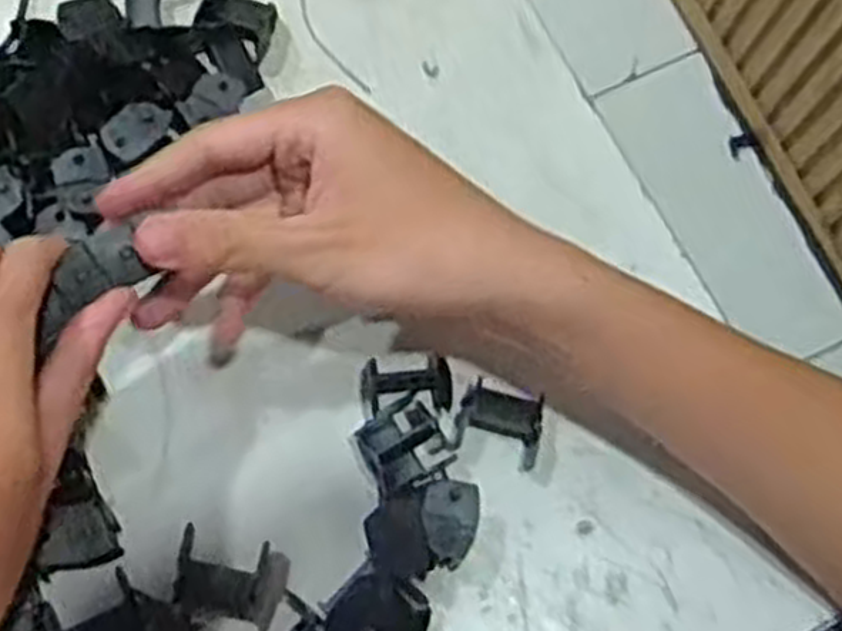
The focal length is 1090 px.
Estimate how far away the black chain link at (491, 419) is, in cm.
42.9
